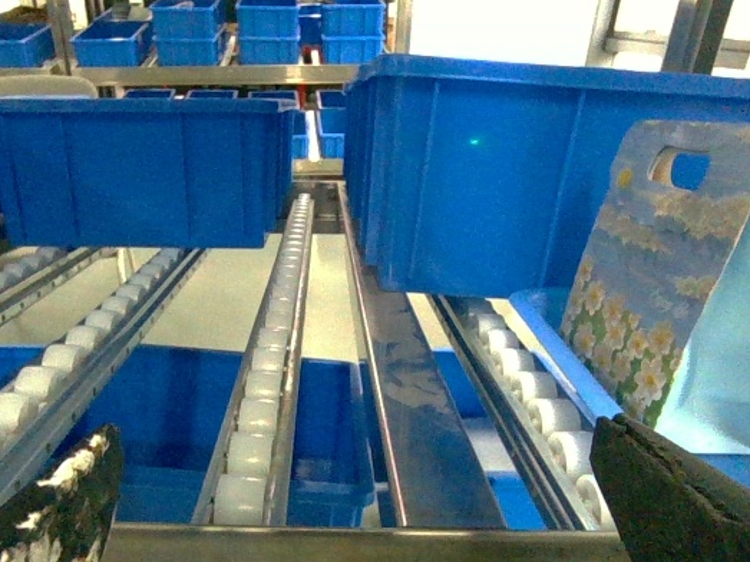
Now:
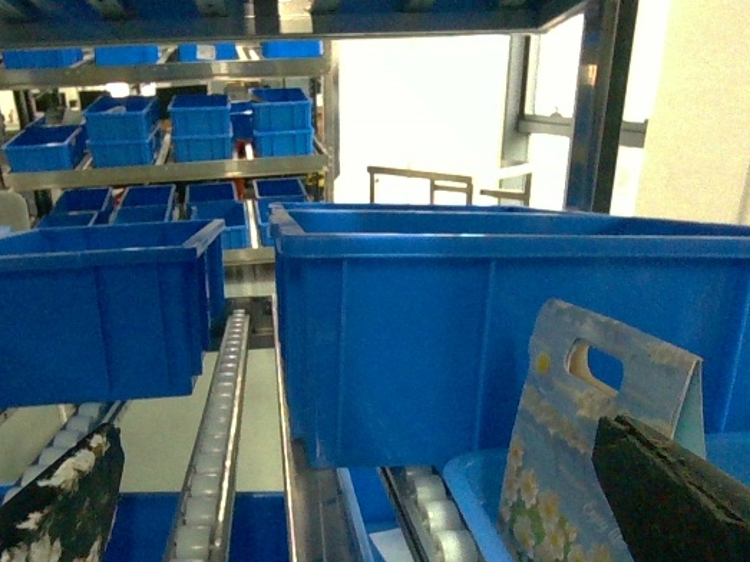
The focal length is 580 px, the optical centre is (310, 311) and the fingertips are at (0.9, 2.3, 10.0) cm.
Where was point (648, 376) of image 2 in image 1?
[736, 157]
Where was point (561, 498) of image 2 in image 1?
[627, 296]
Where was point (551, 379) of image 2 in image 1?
[631, 190]
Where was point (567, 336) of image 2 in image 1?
[653, 147]
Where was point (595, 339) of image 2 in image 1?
[684, 143]
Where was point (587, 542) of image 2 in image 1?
[649, 324]
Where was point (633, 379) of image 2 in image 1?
[718, 166]
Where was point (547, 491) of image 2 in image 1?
[613, 294]
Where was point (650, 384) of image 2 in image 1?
[736, 164]
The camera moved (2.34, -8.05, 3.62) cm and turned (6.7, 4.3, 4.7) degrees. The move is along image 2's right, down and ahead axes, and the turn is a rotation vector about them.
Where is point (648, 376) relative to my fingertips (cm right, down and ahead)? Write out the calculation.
Match in image 1: (736, 157)
Lens distortion: small
With the camera's turn undone = (736, 157) rotated by (-6.7, -4.3, -4.7) degrees = (653, 203)
Disparity in y = 203 − 376 = -173 px
Pixels from centre = 203 − 311 = -108 px
Depth = (focal length × move down − pixels from centre × move ahead) ÷ disparity = (580 × (-8.05) − (-108) × 3.62) ÷ (-173) = (-4669 − (-390.96)) ÷ (-173) = -4278.04 ÷ (-173) = 24.7 cm
Right of the camera ≈ 14.6 cm
Down from the camera ≈ 2.8 cm
From the fingertips = (right, down, depth) − fingertips = (14.6, 2.8, 24.7) − (0.9, 2.3, 10.0) = (13.7, 0.5, 14.7) cm
If I closed now, would that point be between the fingertips? no
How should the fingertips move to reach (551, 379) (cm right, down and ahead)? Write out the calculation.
Match in image 1: (631, 190)
Lens distortion: small
With the camera's turn undone = (631, 190) rotated by (-6.7, -4.3, -4.7) degrees = (563, 240)
Disparity in y = 240 − 379 = -139 px
Pixels from centre = 240 − 311 = -71 px
Depth = (focal length × move down − pixels from centre × move ahead) ÷ disparity = (580 × (-8.05) − (-71) × 3.62) ÷ (-139) = (-4669 − (-257.02)) ÷ (-139) = -4411.98 ÷ (-139) = 31.7 cm
Right of the camera ≈ 13.3 cm
Down from the camera ≈ 3.8 cm
From the fingertips = (right, down, depth) − fingertips = (13.3, 3.8, 31.7) − (0.9, 2.3, 10.0) = (12.4, 1.5, 21.7) cm
If I closed now, would that point be between the fingertips? no
